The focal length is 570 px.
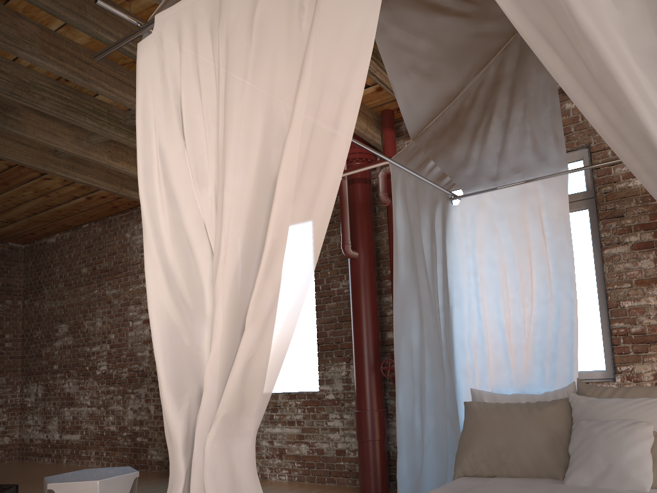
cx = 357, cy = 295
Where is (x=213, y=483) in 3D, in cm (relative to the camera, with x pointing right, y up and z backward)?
(-34, -45, -136)

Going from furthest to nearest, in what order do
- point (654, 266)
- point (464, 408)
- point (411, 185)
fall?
1. point (654, 266)
2. point (464, 408)
3. point (411, 185)

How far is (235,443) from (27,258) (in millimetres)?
9091

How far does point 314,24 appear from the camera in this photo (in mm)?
1238

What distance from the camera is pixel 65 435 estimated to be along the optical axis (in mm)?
7986

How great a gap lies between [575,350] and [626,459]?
2.55ft

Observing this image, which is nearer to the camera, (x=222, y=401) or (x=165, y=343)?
(x=222, y=401)

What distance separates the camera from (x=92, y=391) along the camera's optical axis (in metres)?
7.70

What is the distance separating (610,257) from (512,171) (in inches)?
56.4

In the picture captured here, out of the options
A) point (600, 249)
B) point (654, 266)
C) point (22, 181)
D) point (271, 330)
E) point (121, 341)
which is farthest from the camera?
point (121, 341)

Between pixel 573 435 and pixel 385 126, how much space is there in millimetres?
3351

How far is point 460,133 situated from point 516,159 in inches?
15.7

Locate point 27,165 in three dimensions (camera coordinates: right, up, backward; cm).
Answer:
(-318, 125, -545)

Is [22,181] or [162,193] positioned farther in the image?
[22,181]

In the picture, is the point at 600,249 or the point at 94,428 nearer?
the point at 600,249

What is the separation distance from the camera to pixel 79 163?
230 inches

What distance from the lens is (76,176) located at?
229 inches

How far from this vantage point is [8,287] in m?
8.83

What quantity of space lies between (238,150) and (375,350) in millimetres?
3723

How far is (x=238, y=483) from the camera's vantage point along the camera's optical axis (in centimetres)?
141

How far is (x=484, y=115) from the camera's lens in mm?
2863

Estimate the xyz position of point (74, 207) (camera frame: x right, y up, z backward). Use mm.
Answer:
(-3707, 1152, -7430)

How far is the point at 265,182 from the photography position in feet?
4.48
